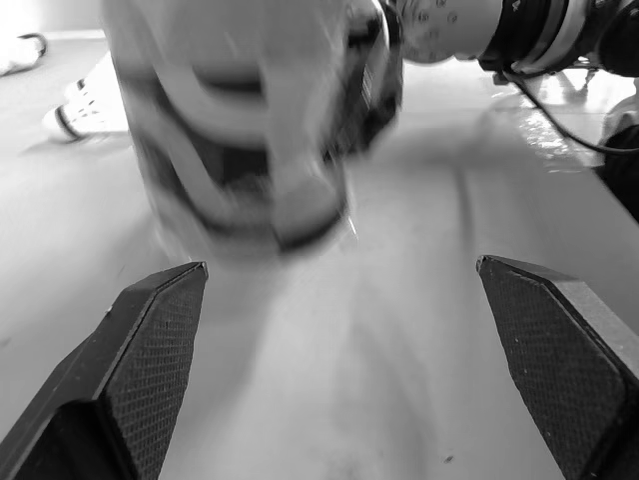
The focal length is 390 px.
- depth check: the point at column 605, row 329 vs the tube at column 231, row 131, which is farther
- My answer is the tube at column 231, row 131.
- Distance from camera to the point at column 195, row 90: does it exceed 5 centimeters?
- Yep.
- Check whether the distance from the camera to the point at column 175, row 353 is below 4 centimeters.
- Nope.
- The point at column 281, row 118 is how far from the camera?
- 9.2 centimeters.
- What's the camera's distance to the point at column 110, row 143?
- That's 31.3 centimeters.
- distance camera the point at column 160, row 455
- Roughly 7.1 centimeters.
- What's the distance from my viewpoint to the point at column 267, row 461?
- It's 11.7 centimeters away.
